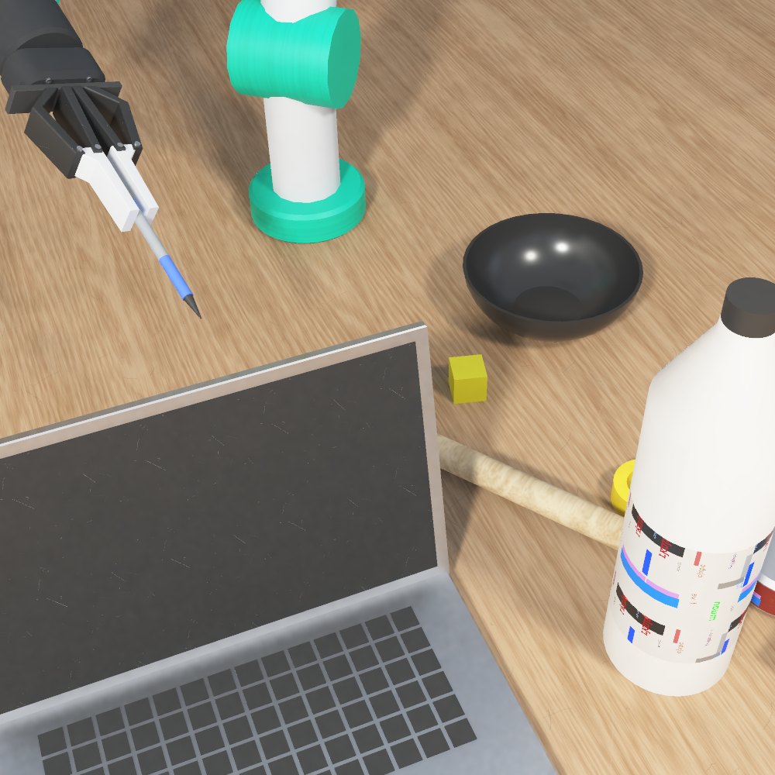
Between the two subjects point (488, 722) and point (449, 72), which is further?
point (449, 72)

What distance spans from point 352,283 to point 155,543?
17.12 inches

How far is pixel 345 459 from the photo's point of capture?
74.7 centimetres

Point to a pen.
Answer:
(165, 260)

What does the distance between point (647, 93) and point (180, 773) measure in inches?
37.66

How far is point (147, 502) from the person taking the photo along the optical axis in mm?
708

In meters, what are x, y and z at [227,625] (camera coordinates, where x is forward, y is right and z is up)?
(0.780, -0.109, -0.163)

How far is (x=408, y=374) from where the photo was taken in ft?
2.403

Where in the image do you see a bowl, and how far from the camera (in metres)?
[552,275], 1.085 metres

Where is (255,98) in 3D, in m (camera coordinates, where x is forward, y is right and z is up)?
(1.348, -0.156, 0.341)

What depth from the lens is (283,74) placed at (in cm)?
102.4

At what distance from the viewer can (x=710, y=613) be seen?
2.302 ft

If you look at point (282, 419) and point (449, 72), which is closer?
point (282, 419)

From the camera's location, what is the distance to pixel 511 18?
1.482 metres

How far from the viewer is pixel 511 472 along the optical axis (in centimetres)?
88.2

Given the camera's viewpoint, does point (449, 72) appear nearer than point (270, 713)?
No

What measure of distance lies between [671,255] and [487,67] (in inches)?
16.19

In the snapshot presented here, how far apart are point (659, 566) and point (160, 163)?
78.4cm

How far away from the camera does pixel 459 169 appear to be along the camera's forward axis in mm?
1231
